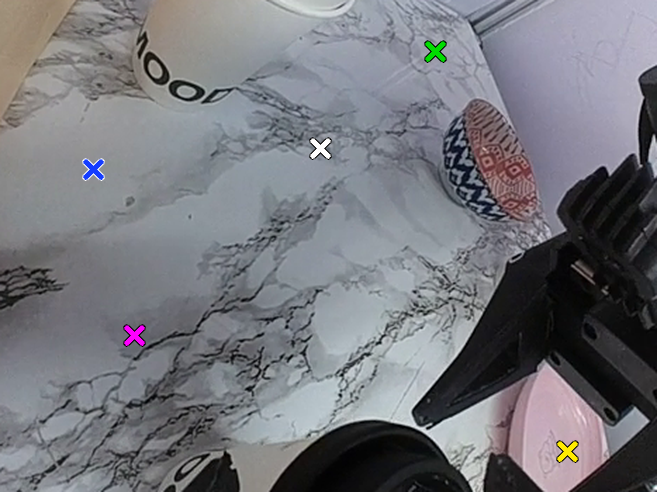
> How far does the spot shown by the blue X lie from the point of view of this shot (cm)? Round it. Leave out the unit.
21
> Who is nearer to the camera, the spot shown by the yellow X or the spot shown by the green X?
spot shown by the yellow X
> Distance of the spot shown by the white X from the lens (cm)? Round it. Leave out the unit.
32
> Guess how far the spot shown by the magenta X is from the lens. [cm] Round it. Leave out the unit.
20
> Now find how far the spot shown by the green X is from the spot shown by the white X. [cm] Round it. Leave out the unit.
27
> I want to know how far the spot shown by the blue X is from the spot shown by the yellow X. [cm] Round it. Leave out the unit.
49
